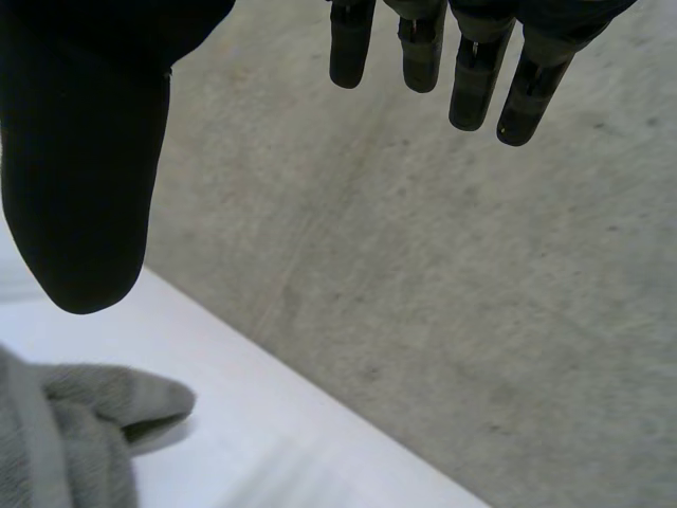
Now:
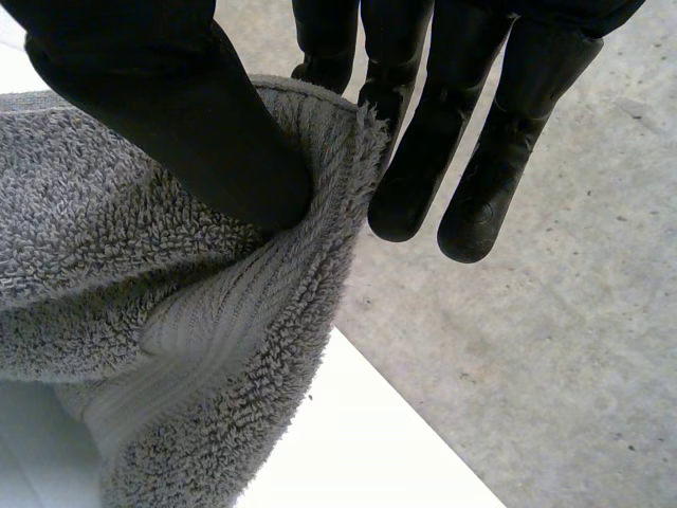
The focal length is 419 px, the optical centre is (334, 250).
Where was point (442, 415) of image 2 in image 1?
[483, 478]
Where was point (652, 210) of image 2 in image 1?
[640, 213]
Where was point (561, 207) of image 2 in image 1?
[548, 230]
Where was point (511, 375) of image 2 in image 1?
[545, 417]
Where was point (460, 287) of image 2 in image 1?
[467, 334]
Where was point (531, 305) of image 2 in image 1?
[546, 337]
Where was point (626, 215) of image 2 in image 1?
[616, 224]
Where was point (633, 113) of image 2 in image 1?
[593, 123]
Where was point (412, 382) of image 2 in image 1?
[441, 448]
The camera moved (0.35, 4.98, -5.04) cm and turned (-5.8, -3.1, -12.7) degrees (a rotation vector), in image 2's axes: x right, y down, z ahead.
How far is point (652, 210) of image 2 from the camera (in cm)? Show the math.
In image 1: (640, 213)
Lens distortion: small
With the camera's turn undone = (640, 213) rotated by (5.8, 3.1, 12.7) degrees = (684, 242)
Parallax in x = 684 - 652 = 32 px
Pixels from centre = 684 - 334 = 350 px
Depth = (focal length * move right - pixels from centre * move ahead) / parallax = (419 * 0.35 - 350 * (-5.04)) / 32 = (146.65 - (-1764)) / 32 = 1910.65 / 32 = 59.7 cm
